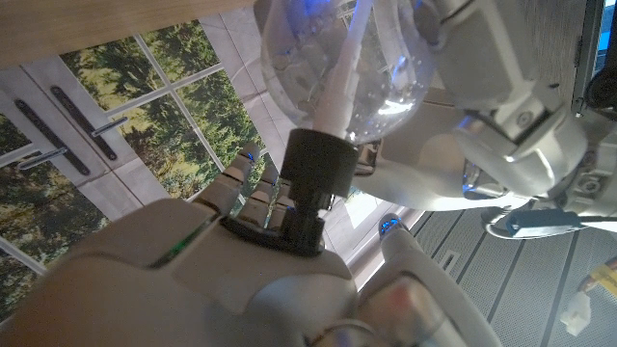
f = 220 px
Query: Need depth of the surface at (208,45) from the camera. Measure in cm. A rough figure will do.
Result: ~46 cm
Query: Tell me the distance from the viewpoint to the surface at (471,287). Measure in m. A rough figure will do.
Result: ~1.34 m
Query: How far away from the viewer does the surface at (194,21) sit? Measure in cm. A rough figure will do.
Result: ~44 cm
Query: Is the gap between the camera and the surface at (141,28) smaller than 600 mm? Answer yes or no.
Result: yes
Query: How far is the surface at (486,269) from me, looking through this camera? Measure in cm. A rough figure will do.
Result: ~140 cm
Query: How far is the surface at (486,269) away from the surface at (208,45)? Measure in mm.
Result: ~1825 mm
